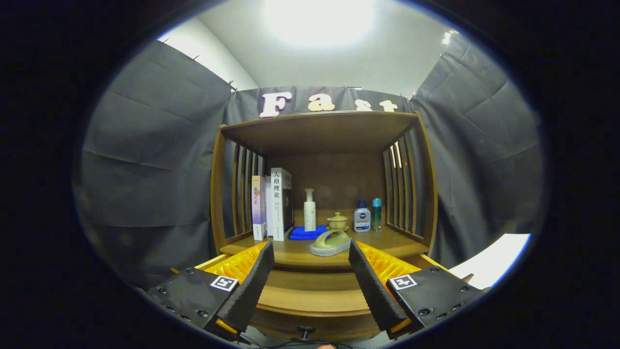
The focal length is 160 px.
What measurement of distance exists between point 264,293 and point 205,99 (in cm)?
139.1

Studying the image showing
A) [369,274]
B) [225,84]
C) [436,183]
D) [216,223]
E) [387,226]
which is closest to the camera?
[369,274]

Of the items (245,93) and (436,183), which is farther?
(245,93)

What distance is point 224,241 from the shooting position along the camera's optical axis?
1.182ft

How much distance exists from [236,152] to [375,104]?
1.364m

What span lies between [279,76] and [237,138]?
2.485m

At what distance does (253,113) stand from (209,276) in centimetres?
139.8

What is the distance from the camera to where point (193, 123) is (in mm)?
756

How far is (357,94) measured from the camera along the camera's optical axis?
1294mm

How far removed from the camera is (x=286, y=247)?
40.9 cm

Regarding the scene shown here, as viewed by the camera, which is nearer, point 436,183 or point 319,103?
point 436,183

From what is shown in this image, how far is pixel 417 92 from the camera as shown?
1.077 m

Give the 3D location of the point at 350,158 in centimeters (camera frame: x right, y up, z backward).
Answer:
(15.6, 11.1, -67.3)

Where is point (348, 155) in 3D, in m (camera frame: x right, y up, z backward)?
(0.148, 0.126, -0.675)

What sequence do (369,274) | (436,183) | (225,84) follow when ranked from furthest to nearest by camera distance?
(225,84) > (436,183) > (369,274)

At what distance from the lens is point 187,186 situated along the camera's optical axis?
70.0cm

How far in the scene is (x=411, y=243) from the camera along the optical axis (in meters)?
0.341

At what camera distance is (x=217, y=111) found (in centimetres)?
98.5

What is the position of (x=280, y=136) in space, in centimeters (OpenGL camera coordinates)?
(-10.7, 15.8, -47.1)

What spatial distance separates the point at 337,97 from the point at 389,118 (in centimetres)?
115.4

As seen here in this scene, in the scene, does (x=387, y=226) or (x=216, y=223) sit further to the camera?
(x=387, y=226)

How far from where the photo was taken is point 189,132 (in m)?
0.734

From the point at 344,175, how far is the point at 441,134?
3.124 ft
